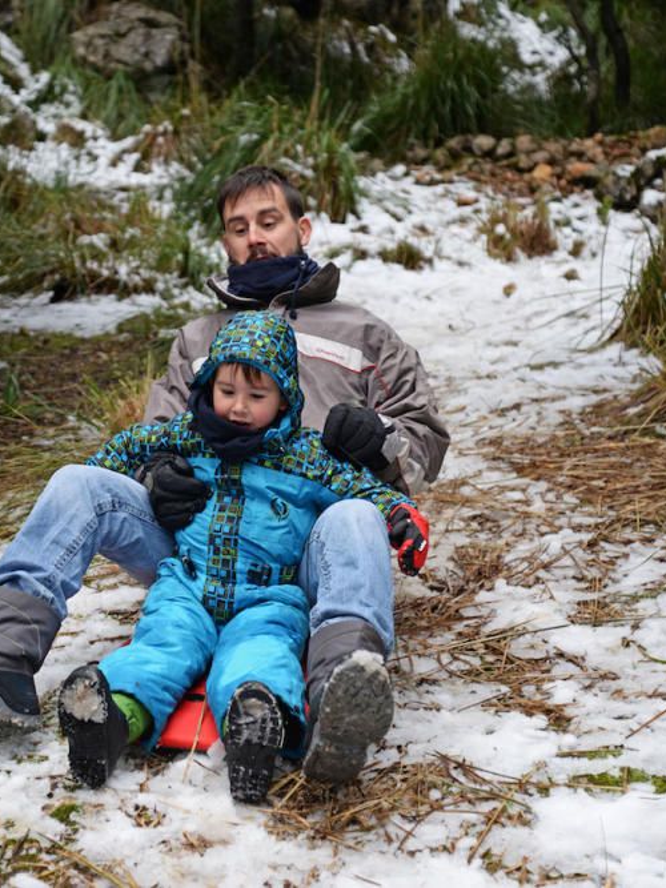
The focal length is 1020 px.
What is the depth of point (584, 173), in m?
7.391
